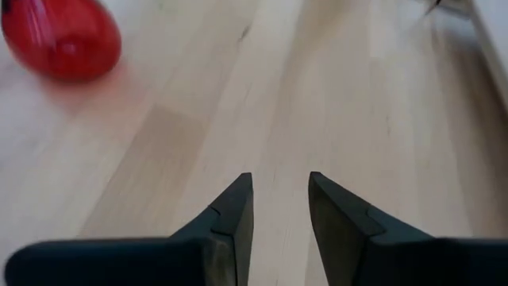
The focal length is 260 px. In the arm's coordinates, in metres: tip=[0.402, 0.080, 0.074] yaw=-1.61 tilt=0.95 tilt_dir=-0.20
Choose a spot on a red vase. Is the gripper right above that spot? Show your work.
Red vase: at (60, 32)
Going straight down, the gripper lands at: (243, 232)
Offset right in the picture ≈ -0.135 m
Offset up in the picture ≈ 0.110 m
Picture right, in the arm's axes = (cos(yaw), sin(yaw)) = (cos(-1.61), sin(-1.61)) = (-0.039, -0.999)
Picture up, in the arm's axes = (-sin(yaw), cos(yaw)) = (0.999, -0.039)
Move = offset right × picture right + offset up × picture up = -0.135 × (-0.039, -0.999) + 0.110 × (0.999, -0.039) = (0.115, 0.131) m
Target = tip + move = (0.402, 0.080) + (0.115, 0.131) = (0.517, 0.211) m
Length of the move = √(0.115² + 0.131²) = 0.174 m
Lined up (within 0.02 m)? 0.174 ≥ 0.02, so no
